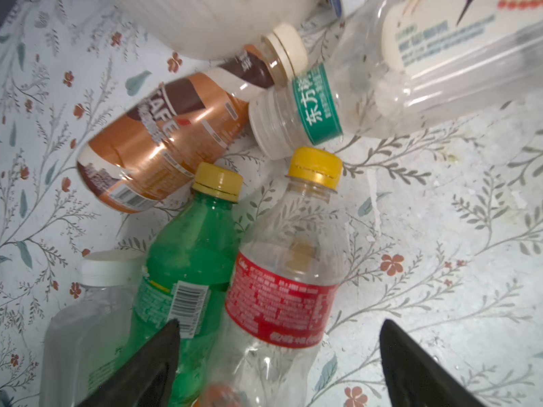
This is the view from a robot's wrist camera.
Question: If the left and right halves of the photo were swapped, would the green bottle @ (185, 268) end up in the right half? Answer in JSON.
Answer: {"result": "yes"}

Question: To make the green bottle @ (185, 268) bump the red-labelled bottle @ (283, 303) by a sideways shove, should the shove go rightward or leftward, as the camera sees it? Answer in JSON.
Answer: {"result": "rightward"}

